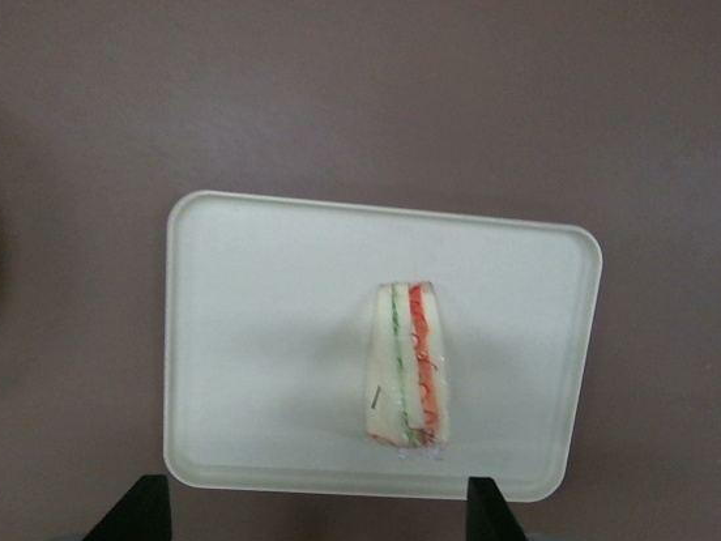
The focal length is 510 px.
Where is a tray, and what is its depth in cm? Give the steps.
Position in the image: (254, 328)
Edge pixels: (164, 336), (583, 372)
Span in the image = sqrt((583 - 164)^2 + (372 - 336)^2) = 421 px
Real span: about 38.6 cm
Distance = focal length * real span / span in the image = 510 * 38.6 / 421 = 46.8 cm
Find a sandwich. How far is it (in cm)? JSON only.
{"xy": [405, 365], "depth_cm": 40.0}
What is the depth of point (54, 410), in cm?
45.1
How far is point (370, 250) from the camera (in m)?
0.443
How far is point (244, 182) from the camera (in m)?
0.425
